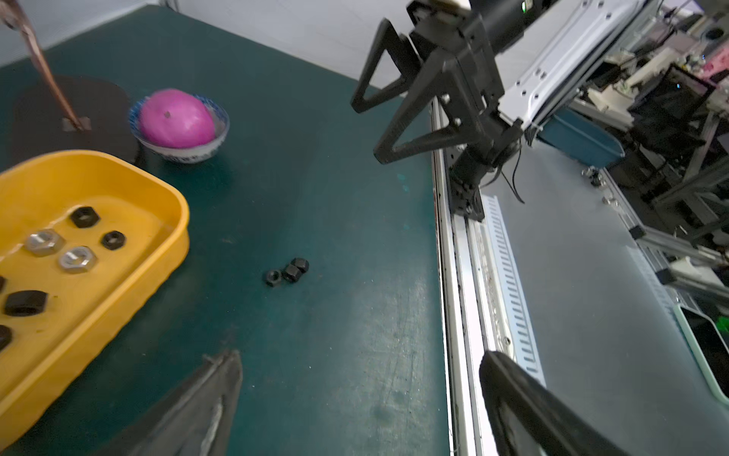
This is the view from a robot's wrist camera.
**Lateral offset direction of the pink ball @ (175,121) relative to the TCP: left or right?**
Left, as far as I can tell.

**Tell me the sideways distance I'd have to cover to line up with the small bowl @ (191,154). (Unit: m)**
Around 0.221 metres left.

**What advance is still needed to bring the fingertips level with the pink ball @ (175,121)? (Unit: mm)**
Still 266 millimetres.

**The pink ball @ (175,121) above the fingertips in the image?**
Yes.

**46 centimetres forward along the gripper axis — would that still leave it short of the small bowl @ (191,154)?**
No.

